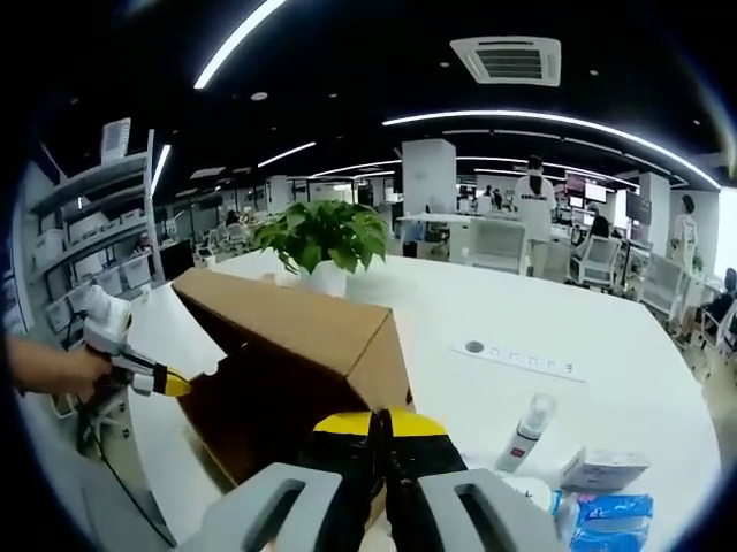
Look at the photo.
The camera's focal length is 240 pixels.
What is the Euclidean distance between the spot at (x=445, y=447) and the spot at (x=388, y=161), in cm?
It comes to 613.8 cm.

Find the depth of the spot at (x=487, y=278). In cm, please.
Approximately 85.7 cm.

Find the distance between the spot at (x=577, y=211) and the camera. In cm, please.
Estimated at 226.0 cm.

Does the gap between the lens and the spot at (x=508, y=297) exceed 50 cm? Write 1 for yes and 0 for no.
1

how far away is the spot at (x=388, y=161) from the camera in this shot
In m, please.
5.247 m or so.

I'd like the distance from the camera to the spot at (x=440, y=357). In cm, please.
Roughly 44.7 cm from the viewpoint.

